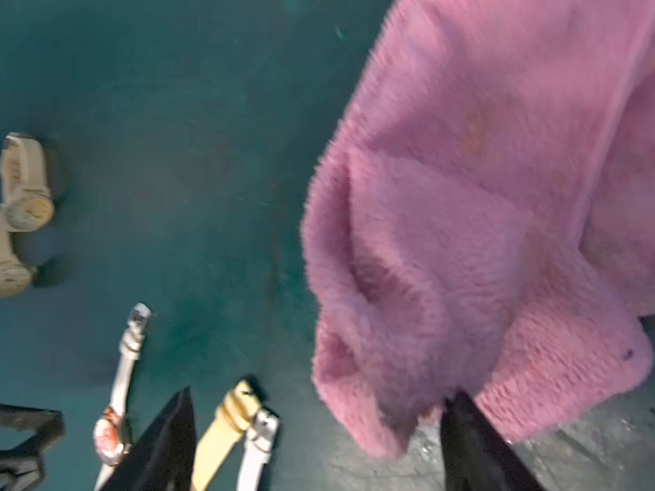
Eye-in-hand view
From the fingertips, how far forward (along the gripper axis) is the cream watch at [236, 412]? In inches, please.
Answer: roughly 3.0 in
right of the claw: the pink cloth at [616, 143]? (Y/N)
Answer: Y
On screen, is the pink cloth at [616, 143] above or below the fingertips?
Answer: above
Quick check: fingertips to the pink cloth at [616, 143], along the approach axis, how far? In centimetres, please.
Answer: roughly 5.2 cm
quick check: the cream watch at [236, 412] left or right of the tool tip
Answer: left
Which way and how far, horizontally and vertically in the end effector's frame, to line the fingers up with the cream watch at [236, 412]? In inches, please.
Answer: 1.5 in left, 3.9 in down
